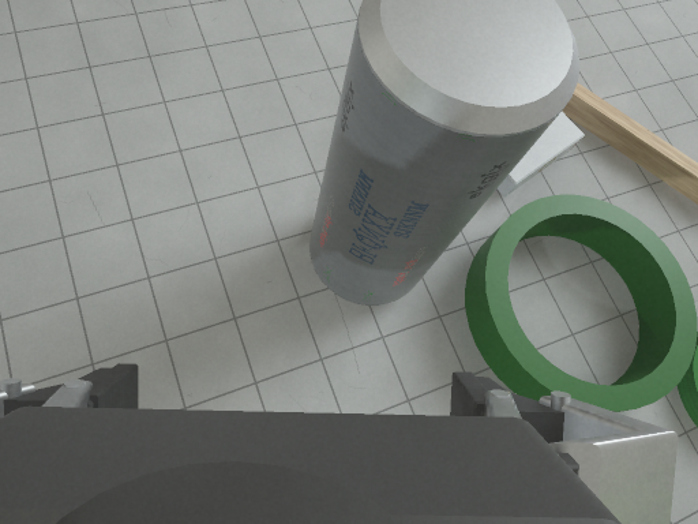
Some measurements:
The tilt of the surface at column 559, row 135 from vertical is 90°.
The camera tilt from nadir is 23°.
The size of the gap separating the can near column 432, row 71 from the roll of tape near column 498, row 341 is 21 mm.
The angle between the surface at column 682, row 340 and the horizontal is 0°.
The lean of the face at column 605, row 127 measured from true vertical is 0°.
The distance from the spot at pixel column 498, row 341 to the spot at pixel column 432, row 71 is 133 mm.
